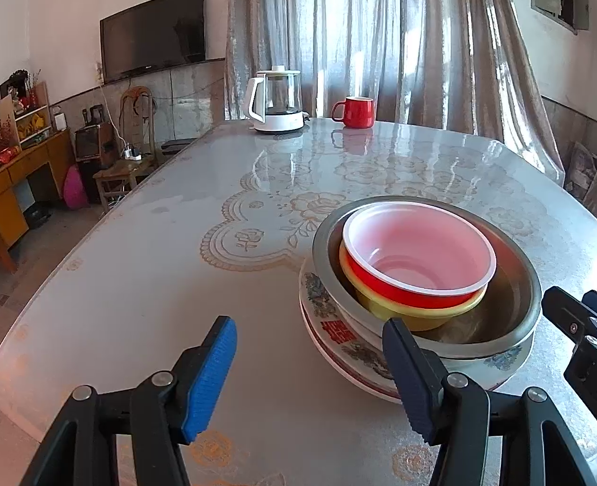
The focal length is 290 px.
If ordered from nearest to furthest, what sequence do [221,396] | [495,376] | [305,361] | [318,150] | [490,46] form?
[495,376], [221,396], [305,361], [318,150], [490,46]

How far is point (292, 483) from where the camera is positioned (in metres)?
0.128

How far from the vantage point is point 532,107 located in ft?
4.329

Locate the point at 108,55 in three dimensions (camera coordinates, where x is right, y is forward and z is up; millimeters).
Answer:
(-1567, 1619, 1524)

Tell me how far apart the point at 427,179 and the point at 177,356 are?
47.4cm

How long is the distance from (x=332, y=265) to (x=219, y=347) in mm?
105

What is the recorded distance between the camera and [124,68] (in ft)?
5.599

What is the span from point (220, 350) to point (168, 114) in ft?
7.752

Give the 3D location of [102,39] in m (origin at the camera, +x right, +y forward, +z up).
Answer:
(-1.624, 1.528, 1.659)

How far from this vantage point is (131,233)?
346mm

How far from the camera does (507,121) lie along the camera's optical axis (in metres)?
1.374

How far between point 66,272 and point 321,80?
1.816 metres

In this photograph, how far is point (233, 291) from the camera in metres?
0.262

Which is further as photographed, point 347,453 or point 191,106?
point 191,106

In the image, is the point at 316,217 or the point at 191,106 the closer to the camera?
the point at 316,217

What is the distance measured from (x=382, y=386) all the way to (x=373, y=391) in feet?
0.039

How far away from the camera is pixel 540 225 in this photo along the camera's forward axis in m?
0.355

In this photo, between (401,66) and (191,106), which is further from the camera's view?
(191,106)

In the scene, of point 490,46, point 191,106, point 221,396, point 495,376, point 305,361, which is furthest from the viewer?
point 191,106

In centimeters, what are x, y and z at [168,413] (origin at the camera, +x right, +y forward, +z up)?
(-3.5, 6.2, -4.5)

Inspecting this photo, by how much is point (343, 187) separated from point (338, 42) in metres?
1.613

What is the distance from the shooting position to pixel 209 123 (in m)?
2.001

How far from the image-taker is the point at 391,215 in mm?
234
